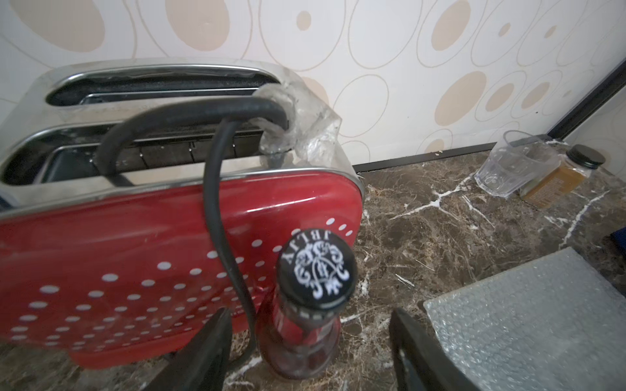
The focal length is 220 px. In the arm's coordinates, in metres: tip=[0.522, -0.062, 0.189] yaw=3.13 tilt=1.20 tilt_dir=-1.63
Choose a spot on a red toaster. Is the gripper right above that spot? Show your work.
Red toaster: pixel (151, 257)
Where the gripper would land: (310, 319)
Error right in the picture ≈ -0.078 m
Error up in the picture ≈ 0.025 m
Picture right, in the arm's axes = (cos(yaw), sin(yaw)) = (cos(3.13), sin(3.13)) = (-1.000, 0.012)
Picture up, in the arm's axes = (-sin(yaw), cos(yaw)) = (-0.012, -1.000)
Move = error right * picture right + error up * picture up = -0.078 * (-1.000, 0.012) + 0.025 * (-0.012, -1.000) = (0.078, -0.026) m
Target = tip + move = (0.522, -0.062) + (0.078, -0.026) = (0.600, -0.088) m
Length of the move = sqrt(0.078^2 + (-0.026)^2) = 0.082 m
Lined up (within 0.02 m)? 0.082 >= 0.02, so no
